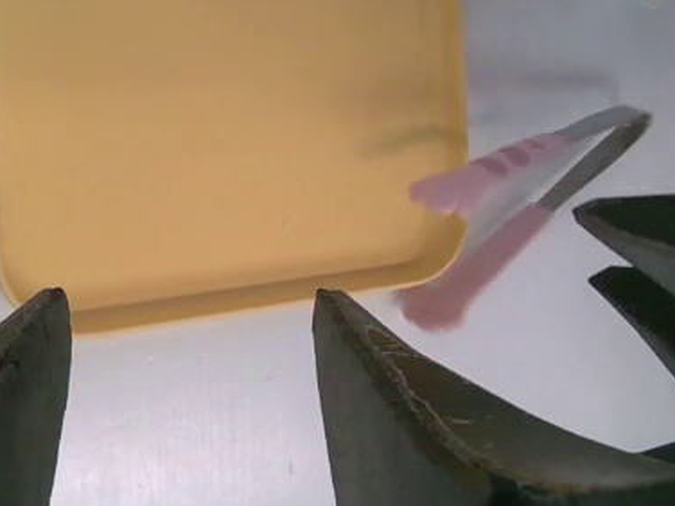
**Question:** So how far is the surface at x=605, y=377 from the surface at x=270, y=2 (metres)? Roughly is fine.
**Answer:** Approx. 0.29 m

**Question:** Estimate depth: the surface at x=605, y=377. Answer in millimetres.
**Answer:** Approx. 465 mm

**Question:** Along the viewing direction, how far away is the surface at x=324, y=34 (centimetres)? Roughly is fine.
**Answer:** Approx. 34 cm

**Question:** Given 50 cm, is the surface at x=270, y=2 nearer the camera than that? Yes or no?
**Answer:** Yes

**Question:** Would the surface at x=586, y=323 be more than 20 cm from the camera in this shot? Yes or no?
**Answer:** Yes

